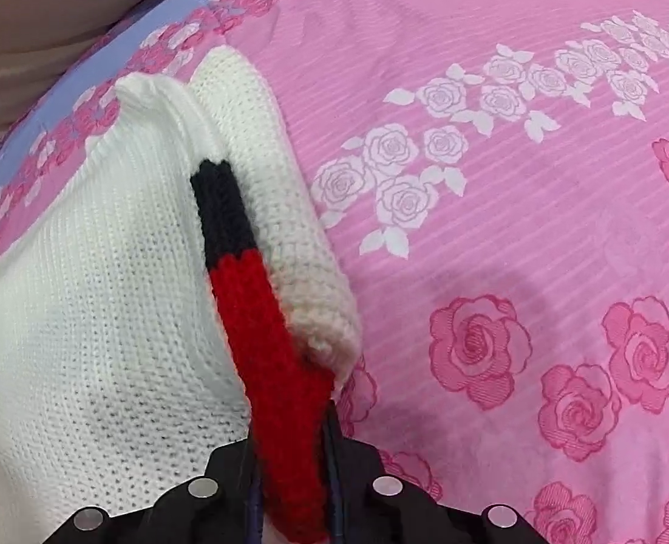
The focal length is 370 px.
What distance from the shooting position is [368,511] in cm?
6.7

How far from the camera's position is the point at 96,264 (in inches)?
6.46

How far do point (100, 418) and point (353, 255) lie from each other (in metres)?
0.123

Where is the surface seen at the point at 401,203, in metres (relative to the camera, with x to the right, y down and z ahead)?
(0.026, -0.026, 0.141)

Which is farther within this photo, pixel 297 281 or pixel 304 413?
pixel 297 281

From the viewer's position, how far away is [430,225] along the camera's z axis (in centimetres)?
13.4

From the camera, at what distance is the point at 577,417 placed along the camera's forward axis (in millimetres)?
94

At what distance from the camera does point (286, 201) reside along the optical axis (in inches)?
5.26

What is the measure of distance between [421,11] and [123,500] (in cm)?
29.1

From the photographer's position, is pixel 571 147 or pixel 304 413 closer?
pixel 304 413

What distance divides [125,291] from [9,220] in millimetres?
279

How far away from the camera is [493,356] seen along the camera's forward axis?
110mm

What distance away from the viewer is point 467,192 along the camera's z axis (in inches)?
5.28

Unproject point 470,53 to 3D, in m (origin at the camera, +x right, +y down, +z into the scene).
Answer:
(0.072, -0.113, 0.161)

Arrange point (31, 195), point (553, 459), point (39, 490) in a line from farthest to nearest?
point (31, 195)
point (39, 490)
point (553, 459)

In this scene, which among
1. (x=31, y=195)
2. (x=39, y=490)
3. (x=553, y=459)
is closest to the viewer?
(x=553, y=459)

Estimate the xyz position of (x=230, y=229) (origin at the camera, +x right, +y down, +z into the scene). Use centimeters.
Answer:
(-3.4, -1.5, 12.1)

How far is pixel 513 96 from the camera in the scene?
14.4 cm

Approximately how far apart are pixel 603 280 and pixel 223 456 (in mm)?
131

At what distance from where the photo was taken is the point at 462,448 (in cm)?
10.2

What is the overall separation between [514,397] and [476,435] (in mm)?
17

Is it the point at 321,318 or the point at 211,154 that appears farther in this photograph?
the point at 211,154

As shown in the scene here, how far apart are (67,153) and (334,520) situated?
1.161ft
